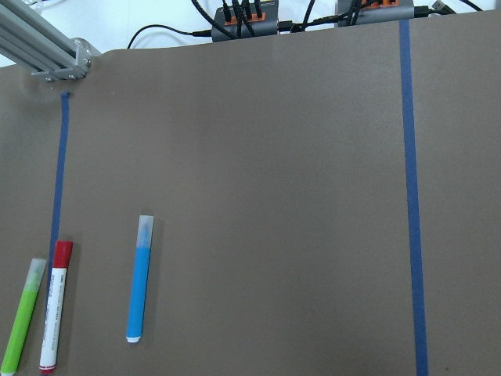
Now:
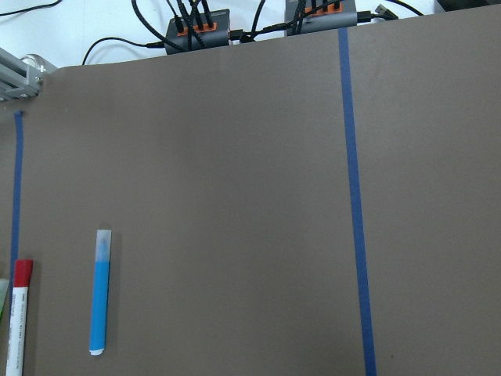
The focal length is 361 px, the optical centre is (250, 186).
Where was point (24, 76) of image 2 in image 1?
[74, 57]
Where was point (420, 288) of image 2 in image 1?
[479, 296]
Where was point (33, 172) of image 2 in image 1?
[77, 154]
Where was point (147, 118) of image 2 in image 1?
[195, 105]
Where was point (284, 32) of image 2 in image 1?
[335, 24]
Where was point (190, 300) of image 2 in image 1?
[231, 293]
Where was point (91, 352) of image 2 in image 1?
[128, 339]
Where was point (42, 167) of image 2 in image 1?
[86, 149]
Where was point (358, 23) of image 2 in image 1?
[415, 17]
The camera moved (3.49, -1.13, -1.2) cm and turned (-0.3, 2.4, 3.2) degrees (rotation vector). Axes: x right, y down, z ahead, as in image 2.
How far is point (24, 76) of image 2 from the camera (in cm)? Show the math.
Same point in image 1: (74, 57)
Lens distortion: small
Corrected for the turn = (74, 57) rotated by (0.3, -2.4, -3.2) degrees = (47, 63)
Parallax in x = 47 − 24 = 23 px
Pixels from centre = 47 − 250 = -203 px
Depth = (focal length × move right − pixels from centre × move ahead) ÷ parallax = (361 × 3.49 − (-203) × (-1.2)) ÷ 23 = (1259.89 − 243.6) ÷ 23 = 1016.29 ÷ 23 = 44.2 cm
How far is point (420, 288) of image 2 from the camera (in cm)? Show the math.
Same point in image 1: (479, 296)
Lens distortion: small
Corrected for the turn = (479, 296) rotated by (0.3, -2.4, -3.2) degrees = (464, 279)
Parallax in x = 464 − 420 = 44 px
Pixels from centre = 464 − 250 = 214 px
Depth = (focal length × move right − pixels from centre × move ahead) ÷ parallax = (361 × 3.49 − 214 × (-1.2)) ÷ 44 = (1259.89 − (-256.8)) ÷ 44 = 1516.69 ÷ 44 = 34.5 cm
